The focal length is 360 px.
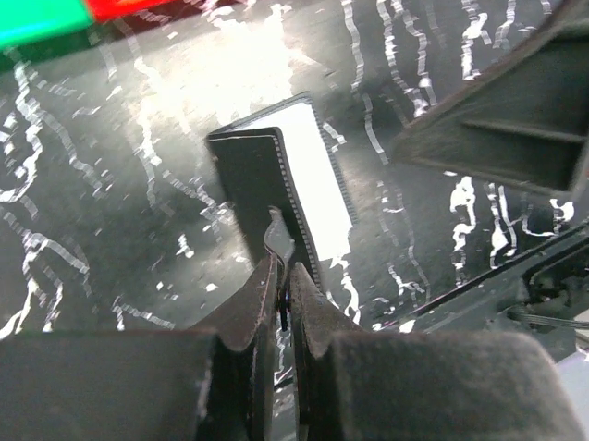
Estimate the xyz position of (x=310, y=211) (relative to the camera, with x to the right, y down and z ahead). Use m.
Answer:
(0.011, -0.007, 0.267)

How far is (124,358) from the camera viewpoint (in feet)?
0.106

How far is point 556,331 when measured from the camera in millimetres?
365

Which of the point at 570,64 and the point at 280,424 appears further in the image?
the point at 280,424

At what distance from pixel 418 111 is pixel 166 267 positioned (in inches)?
8.55

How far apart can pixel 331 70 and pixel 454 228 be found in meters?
0.165

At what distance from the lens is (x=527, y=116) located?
0.151 m

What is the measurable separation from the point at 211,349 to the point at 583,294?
16.94 inches

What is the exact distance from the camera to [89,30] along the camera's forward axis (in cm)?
20.7

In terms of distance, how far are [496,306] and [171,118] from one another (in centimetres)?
32.2

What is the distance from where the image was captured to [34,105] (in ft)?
0.674

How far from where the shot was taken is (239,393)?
53mm

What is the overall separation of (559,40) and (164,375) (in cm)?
17.2

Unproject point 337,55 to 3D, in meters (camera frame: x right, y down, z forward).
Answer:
(0.029, -0.115, 0.252)

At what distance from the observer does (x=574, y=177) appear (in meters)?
0.144

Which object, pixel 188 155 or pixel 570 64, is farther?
pixel 188 155

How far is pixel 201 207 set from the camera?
0.243 metres

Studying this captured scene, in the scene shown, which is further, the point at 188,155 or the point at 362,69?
the point at 362,69

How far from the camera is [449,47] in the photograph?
0.905 ft

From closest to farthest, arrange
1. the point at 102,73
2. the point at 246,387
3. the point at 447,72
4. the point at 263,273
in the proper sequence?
1. the point at 246,387
2. the point at 263,273
3. the point at 102,73
4. the point at 447,72

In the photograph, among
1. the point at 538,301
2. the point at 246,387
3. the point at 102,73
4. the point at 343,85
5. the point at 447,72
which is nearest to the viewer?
the point at 246,387

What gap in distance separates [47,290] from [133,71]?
0.147m

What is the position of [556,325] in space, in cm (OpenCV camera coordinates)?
(25.1, 10.1, 34.7)
